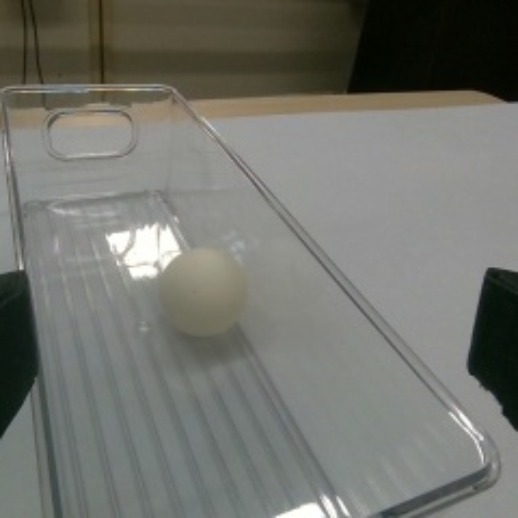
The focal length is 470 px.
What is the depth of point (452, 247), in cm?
31.4
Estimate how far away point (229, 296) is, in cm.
20.4
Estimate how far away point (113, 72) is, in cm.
146.2
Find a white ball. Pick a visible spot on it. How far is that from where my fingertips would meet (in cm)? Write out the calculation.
Where the fingertips would meet: pixel (245, 290), depth ≈ 11.4 cm
White ball: pixel (203, 277), depth ≈ 20.2 cm
Ahead = object depth - fingertip depth = 20.2 - 11.4 = 8.8 cm
Right of the fingertips ≈ -1.0 cm
Down from the fingertips ≈ 0.0 cm
Straight-line distance = sqrt(ahead^2 + right^2 + down^2) = sqrt(8.8^2 + (-1.0)^2 + 0.0^2) = 8.9 cm
